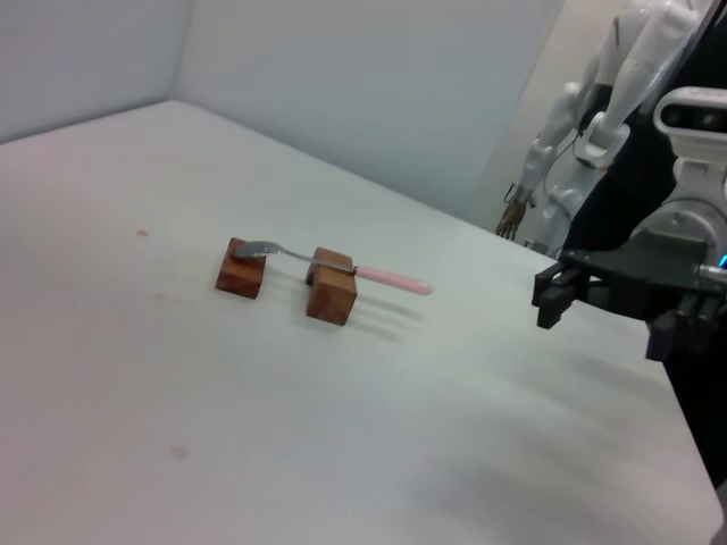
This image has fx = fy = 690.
the spoon z-depth:
519 millimetres
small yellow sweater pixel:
not in the image
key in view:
nope
